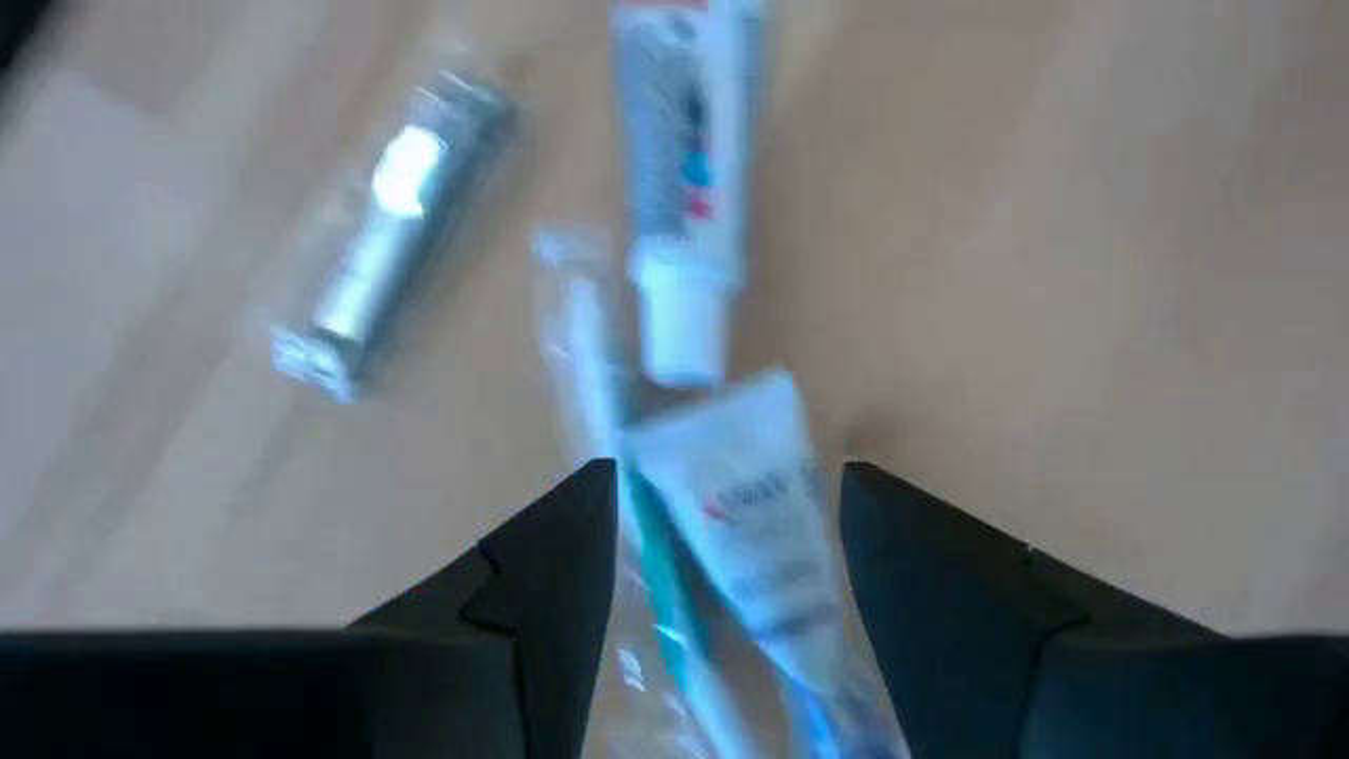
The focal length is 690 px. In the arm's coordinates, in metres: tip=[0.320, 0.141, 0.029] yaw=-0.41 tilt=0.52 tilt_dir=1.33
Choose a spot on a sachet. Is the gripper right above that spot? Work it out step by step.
Sachet: pixel (743, 517)
Where the gripper would land: (737, 491)
Gap right in the picture ≈ 0.001 m
Gap up in the picture ≈ -0.005 m
Picture right, in the arm's axes = (cos(yaw), sin(yaw)) = (cos(-0.41), sin(-0.41)) = (0.917, -0.399)
Picture up, in the arm's axes = (-sin(yaw), cos(yaw)) = (0.399, 0.917)
Move = gap right × picture right + gap up × picture up = 0.001 × (0.917, -0.399) + (-0.005) × (0.399, 0.917) = (-0.001, -0.005) m
Goal = tip + move = (0.320, 0.141) + (-0.001, -0.005) = (0.319, 0.136) m
Length of the move = √((-0.001)² + (-0.005)²) = 0.005 m
Lined up (within 0.02 m)? 0.005 < 0.02, so yes
